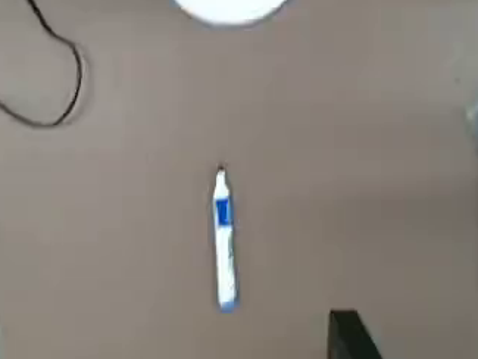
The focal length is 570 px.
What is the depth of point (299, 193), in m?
0.543
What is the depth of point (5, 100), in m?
0.563
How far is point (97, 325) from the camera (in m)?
0.563
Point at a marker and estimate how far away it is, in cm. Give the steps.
Pixel: (227, 287)
Edges: (220, 168), (228, 311)
Span in the image = sqrt((228 - 220)^2 + (311 - 168)^2) = 143 px
Actual span: about 13.5 cm
Depth = focal length * actual span / span in the image = 570 * 13.5 / 143 = 53.8 cm
